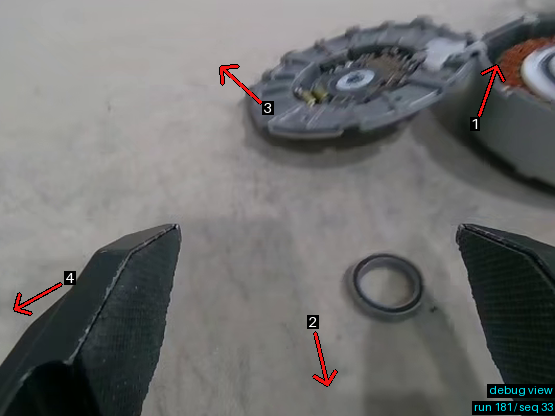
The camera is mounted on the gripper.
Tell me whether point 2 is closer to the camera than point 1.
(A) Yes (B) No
(A)
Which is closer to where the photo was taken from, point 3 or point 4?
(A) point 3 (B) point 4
(B)
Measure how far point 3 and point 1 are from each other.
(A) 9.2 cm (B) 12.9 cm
(B)
